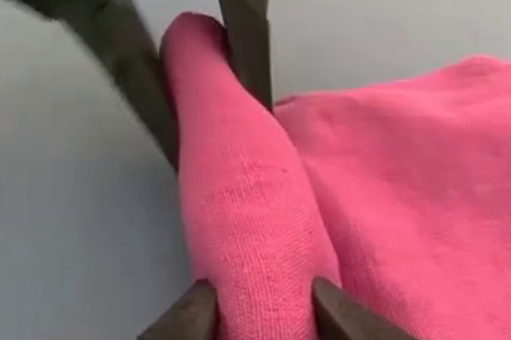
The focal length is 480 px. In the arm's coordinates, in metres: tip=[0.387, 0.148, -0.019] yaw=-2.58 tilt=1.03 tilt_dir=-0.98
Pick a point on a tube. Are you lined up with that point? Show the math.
Tube: pixel (241, 198)
Going straight down, the gripper lands at: (266, 295)
Offset right in the picture ≈ -0.005 m
Offset up in the picture ≈ 0.011 m
Picture right, in the arm's axes = (cos(yaw), sin(yaw)) = (cos(-2.58), sin(-2.58)) = (-0.846, -0.533)
Picture up, in the arm's axes = (-sin(yaw), cos(yaw)) = (0.533, -0.846)
Move = offset right · picture right + offset up · picture up = -0.005 · (-0.846, -0.533) + 0.011 · (0.533, -0.846) = (0.010, -0.007) m
Goal = tip + move = (0.387, 0.148) + (0.010, -0.007) = (0.397, 0.141) m
Distance to move = √(0.010² + (-0.007)²) = 0.012 m
Lined up (within 0.02 m)? 0.012 < 0.02, so yes
